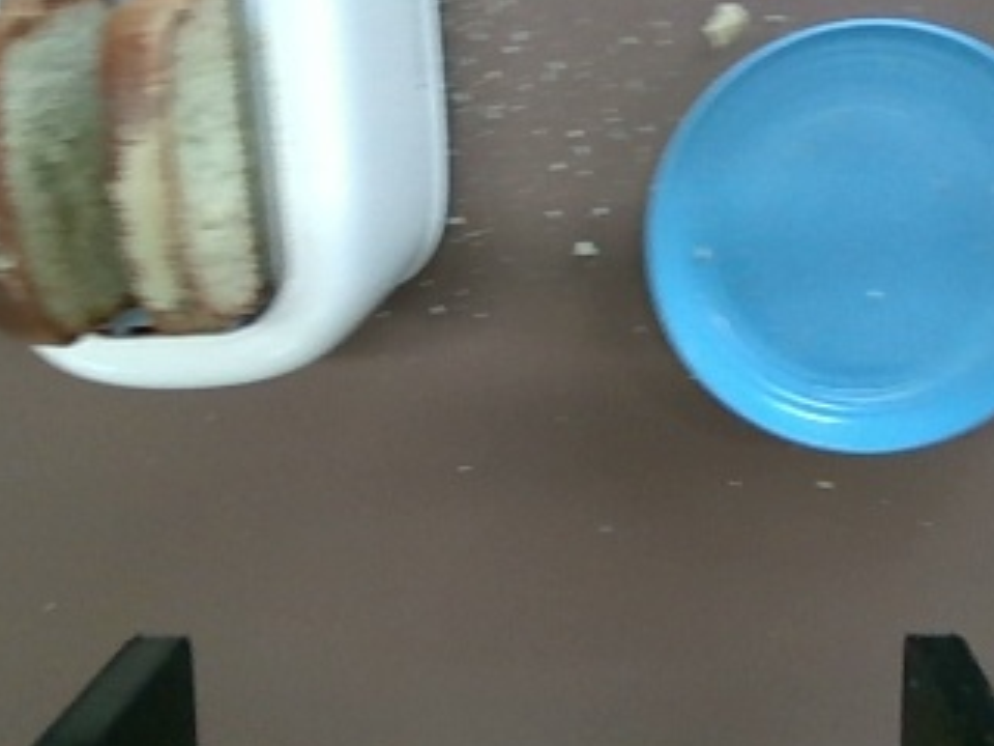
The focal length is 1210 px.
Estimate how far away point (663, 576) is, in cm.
60.0
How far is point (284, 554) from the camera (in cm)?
60.6
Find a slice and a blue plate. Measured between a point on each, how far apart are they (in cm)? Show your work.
Slice: pixel (20, 69), depth ≈ 34.2 cm
Blue plate: pixel (871, 216), depth ≈ 55.4 cm
Gap in the image plane ≈ 28.9 cm
Depth gap = 55.4 - 34.2 = 21.2 cm
Straight-line distance = sqrt(gap in the image plane^2 + depth gap^2) = sqrt(28.9^2 + 21.2^2) = 35.8 cm
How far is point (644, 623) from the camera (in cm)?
60.5
